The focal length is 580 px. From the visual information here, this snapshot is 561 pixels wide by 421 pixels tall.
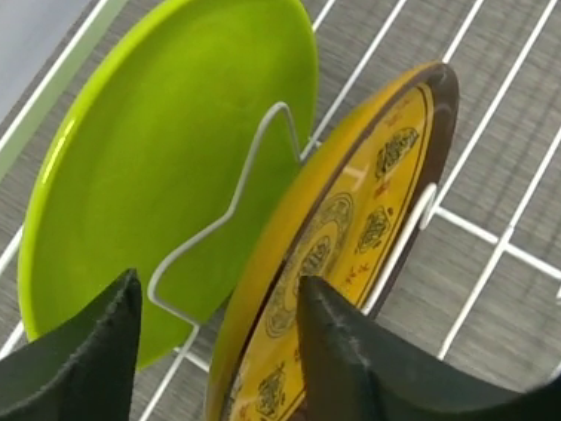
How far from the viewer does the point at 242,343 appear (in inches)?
5.33

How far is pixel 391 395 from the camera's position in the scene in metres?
0.07

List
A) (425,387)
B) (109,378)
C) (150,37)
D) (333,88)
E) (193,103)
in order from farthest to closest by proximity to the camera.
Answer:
1. (333,88)
2. (193,103)
3. (150,37)
4. (109,378)
5. (425,387)

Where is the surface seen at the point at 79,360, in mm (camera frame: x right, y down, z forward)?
(-30, 23, 86)

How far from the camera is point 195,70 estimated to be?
0.581 feet

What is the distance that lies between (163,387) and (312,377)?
0.506ft

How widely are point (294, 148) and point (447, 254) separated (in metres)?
0.09

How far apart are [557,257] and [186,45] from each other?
7.69 inches

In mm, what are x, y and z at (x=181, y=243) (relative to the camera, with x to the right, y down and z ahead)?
(-35, 12, 204)

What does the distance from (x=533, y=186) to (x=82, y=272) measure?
0.684 ft

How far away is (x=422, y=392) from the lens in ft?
0.24

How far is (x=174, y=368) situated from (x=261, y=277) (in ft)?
0.47

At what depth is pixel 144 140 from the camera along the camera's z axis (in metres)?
0.17

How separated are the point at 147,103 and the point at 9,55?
7.24 inches

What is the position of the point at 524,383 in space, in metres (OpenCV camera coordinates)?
(0.105, 0.075, 0.258)

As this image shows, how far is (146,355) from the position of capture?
8.60 inches

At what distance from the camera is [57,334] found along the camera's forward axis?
98mm

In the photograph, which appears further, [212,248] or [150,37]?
[212,248]

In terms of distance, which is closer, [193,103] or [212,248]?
[193,103]

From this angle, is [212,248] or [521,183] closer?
[212,248]

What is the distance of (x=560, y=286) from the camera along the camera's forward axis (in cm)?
26.7

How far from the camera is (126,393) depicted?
0.12 metres

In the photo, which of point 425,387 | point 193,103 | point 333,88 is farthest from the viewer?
point 333,88
